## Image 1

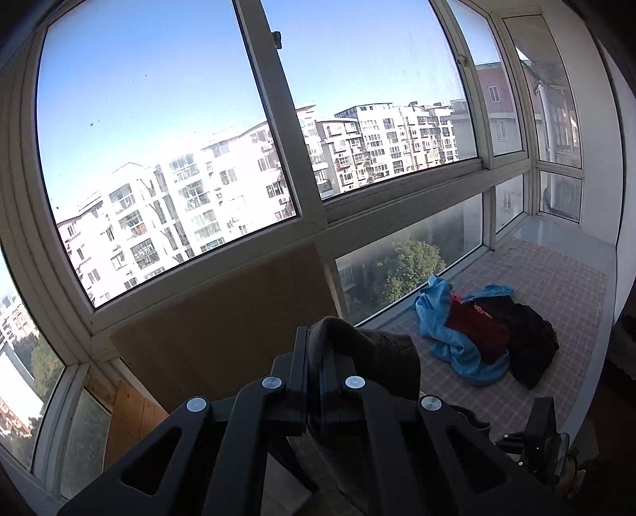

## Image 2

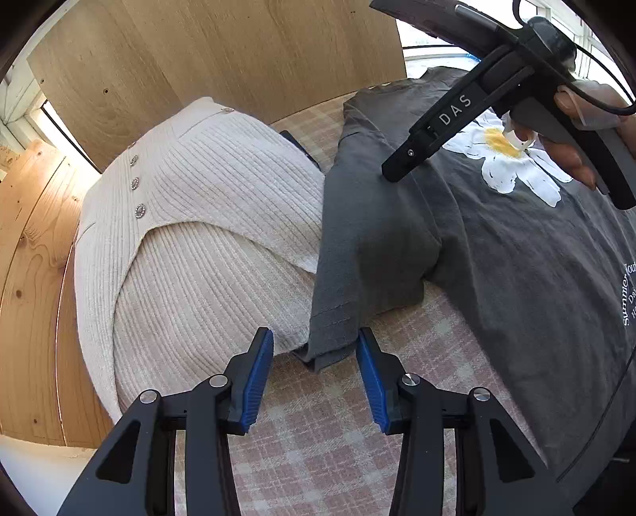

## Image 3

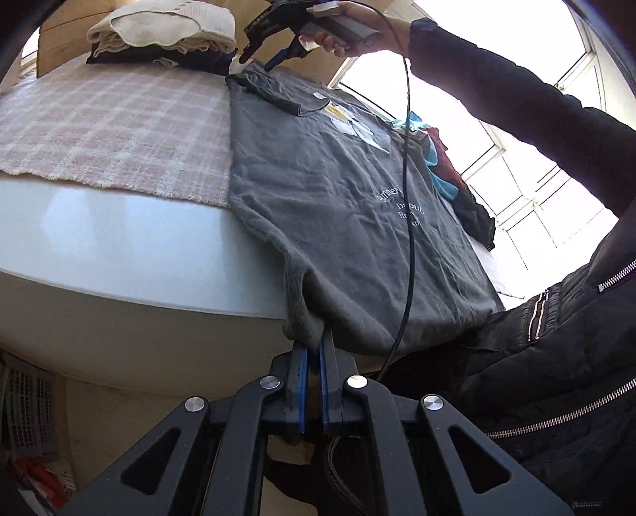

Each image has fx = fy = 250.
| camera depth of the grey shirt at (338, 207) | 21.8 centimeters |
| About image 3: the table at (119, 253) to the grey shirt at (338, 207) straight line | 18.1 centimeters |
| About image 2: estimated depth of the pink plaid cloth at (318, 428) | 17.0 centimeters |
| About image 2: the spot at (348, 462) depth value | 15.1 centimeters |
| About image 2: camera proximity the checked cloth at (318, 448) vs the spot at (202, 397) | The spot at (202, 397) |
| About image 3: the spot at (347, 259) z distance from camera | 19.0 centimeters |
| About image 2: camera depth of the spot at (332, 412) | 17.4 centimeters |
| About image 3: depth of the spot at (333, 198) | 22.1 centimeters |
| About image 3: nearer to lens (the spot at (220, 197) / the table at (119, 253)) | The table at (119, 253) |
